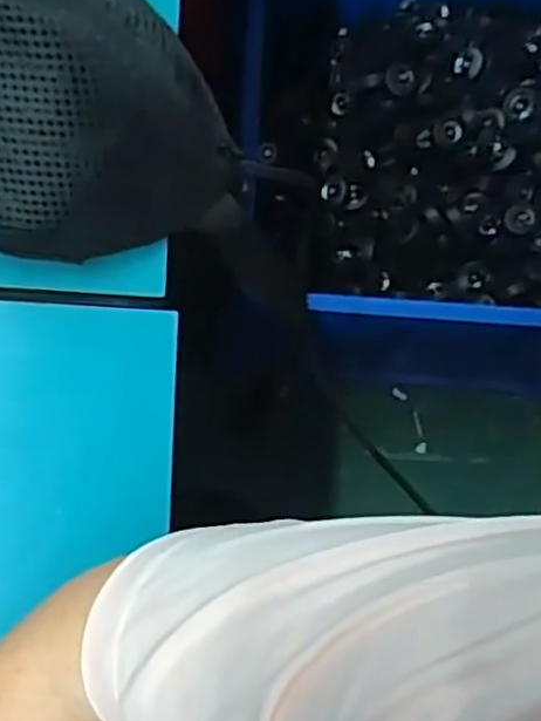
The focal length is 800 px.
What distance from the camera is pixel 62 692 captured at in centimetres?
26.2

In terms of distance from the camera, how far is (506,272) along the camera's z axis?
1.007m

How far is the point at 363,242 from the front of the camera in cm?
103.4

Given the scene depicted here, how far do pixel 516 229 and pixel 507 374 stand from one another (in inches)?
10.75

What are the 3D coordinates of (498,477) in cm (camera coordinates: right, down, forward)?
(32.6, 18.2, 121.7)

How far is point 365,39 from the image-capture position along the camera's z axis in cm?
119.6

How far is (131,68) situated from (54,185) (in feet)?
0.174

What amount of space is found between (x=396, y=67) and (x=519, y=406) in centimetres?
47.7

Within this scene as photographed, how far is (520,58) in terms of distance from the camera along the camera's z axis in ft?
3.507

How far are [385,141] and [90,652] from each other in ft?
2.861

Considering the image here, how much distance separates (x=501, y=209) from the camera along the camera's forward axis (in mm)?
1010

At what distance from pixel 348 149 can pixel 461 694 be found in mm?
958

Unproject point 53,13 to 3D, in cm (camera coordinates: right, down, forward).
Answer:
(-8.6, -12.8, 33.6)

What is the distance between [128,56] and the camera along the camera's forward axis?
1.122 feet

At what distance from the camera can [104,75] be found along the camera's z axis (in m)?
0.340

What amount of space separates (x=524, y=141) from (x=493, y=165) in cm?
4.1

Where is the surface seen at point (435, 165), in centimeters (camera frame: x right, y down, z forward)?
(17.5, -20.1, 101.5)

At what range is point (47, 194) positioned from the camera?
1.150 feet
